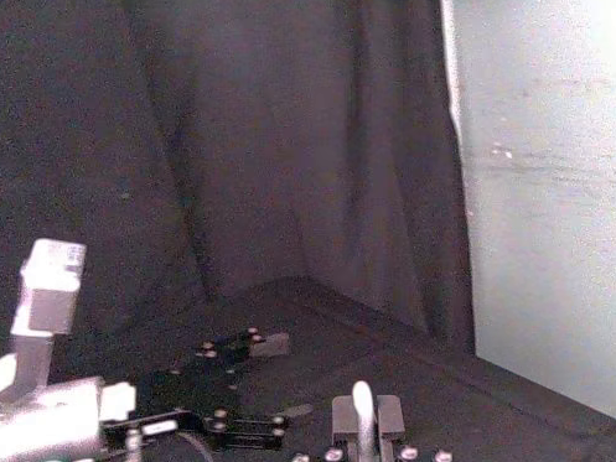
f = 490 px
Report the depth value at the spot at 125,110. [inches]
28.7
Distance from the spot at 340,118 to the spot at 249,81 (inches)?
6.5
the camera and the spot at 340,118 less than 50 in apart? True or false?
True
Tell me the distance from the viewpoint to the spot at 249,81. [inches]
31.2
